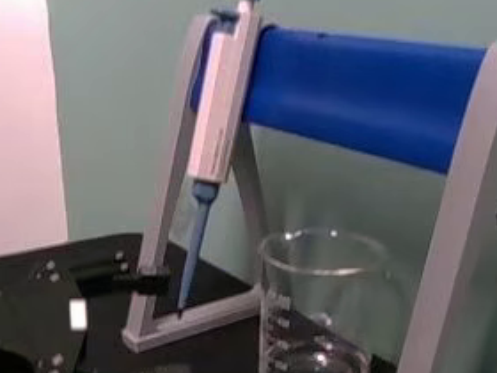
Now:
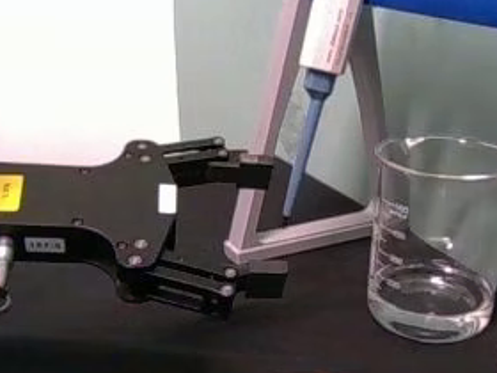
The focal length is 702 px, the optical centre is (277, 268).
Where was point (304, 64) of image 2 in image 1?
[191, 174]
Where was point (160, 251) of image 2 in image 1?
[75, 364]
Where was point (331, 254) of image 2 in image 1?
[222, 335]
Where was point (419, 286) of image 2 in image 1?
[304, 364]
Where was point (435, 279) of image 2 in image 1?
[318, 356]
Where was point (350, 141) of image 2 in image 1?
[235, 227]
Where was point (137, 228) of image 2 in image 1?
[53, 344]
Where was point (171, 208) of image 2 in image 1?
[82, 323]
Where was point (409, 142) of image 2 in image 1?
[287, 236]
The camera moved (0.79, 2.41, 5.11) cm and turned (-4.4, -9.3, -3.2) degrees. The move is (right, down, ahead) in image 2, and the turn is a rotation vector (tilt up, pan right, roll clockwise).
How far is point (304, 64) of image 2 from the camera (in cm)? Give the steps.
Same point in image 1: (191, 174)
Lens distortion: small
Without the rotation = (191, 174) rotated by (4.4, 9.3, 3.2) degrees = (312, 118)
Parallax in y = 118 - 64 = 54 px
Pixels from centre = 118 - 268 = -150 px
Depth = (focal length × move down - pixels from centre × move ahead) / parallax = (702 × 2.41 - (-150) × 5.11) / 54 = (1691.82 - (-766.5)) / 54 = 2458.32 / 54 = 45.5 cm
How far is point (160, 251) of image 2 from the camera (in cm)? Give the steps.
Same point in image 1: (75, 364)
Lens distortion: small
Without the rotation = (75, 364) rotated by (4.4, 9.3, 3.2) degrees = (191, 299)
Parallax in y = 299 - 251 = 48 px
Pixels from centre = 299 - 268 = 31 px
Depth = (focal length × move down - pixels from centre × move ahead) / parallax = (702 × 2.41 - 31 × 5.11) / 48 = (1691.82 - 158.41) / 48 = 1533.41 / 48 = 31.9 cm
